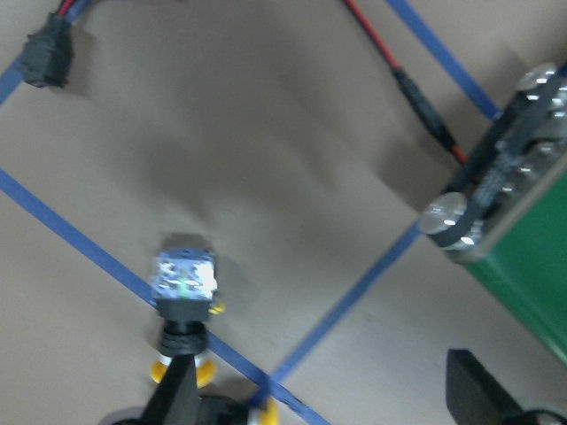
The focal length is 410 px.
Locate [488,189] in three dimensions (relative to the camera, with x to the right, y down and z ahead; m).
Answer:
(0.106, -0.013, 0.216)

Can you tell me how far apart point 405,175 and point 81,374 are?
238 mm

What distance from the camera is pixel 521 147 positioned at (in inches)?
8.69

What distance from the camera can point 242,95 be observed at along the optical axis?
238mm

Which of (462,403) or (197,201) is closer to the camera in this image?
(462,403)

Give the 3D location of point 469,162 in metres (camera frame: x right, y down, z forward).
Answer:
(0.114, -0.032, 0.256)

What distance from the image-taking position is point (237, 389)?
270mm

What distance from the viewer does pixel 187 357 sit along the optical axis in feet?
0.46

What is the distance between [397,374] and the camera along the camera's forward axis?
0.927ft

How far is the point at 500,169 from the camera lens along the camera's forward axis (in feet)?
0.72

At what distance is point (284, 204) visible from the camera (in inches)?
9.93

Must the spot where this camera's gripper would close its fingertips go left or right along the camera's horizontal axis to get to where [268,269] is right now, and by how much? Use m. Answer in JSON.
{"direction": "left", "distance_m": 0.023}

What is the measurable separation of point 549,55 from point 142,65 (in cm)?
24.6

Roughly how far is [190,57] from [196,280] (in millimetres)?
129

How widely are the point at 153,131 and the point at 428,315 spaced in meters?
0.21

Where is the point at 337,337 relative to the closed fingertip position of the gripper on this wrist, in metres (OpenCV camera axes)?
(0.022, 0.025, 0.113)

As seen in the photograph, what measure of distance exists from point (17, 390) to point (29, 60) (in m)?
0.20

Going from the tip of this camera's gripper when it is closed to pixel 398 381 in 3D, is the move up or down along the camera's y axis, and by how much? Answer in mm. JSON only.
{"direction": "down", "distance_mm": 58}

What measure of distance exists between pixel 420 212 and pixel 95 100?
0.20 meters

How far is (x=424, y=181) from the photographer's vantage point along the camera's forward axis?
259 mm

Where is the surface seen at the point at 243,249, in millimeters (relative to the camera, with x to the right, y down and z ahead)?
(-26, 22, 254)

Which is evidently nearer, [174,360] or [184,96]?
[174,360]

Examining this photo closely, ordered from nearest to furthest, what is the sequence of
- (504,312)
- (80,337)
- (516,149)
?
(516,149), (80,337), (504,312)

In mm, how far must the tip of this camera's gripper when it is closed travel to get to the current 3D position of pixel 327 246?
108

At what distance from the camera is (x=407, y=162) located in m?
0.26

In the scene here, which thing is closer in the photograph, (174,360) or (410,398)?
(174,360)

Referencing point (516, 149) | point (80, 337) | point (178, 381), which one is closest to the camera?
point (178, 381)
